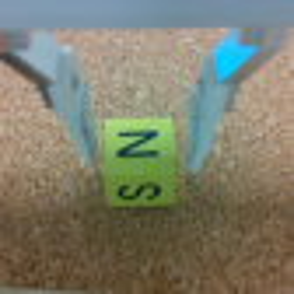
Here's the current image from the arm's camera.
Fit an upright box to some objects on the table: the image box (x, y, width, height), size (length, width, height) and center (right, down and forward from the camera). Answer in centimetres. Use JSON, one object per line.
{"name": "green letter cube", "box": [102, 119, 73, 87], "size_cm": [4.1, 3.9, 3.5], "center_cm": [-0.7, 0.8, 19.3]}

